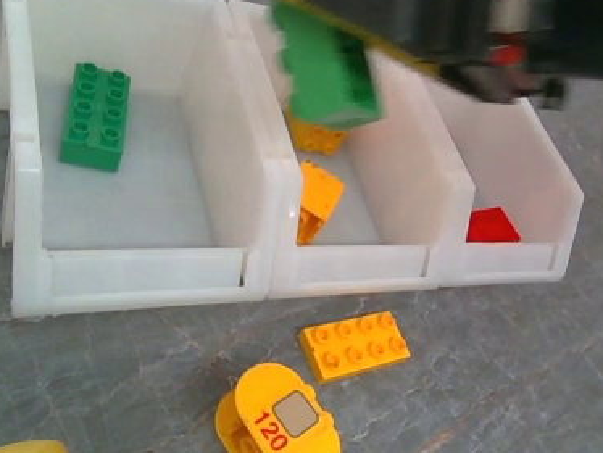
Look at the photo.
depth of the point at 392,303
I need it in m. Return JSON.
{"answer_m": 0.412}
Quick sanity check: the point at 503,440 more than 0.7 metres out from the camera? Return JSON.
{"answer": false}
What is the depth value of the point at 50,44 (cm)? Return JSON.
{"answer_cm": 37.9}
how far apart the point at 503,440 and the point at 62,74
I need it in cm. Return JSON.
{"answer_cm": 35.2}
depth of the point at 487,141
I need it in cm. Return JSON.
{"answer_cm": 51.1}
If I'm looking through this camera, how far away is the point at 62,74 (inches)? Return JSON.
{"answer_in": 15.8}
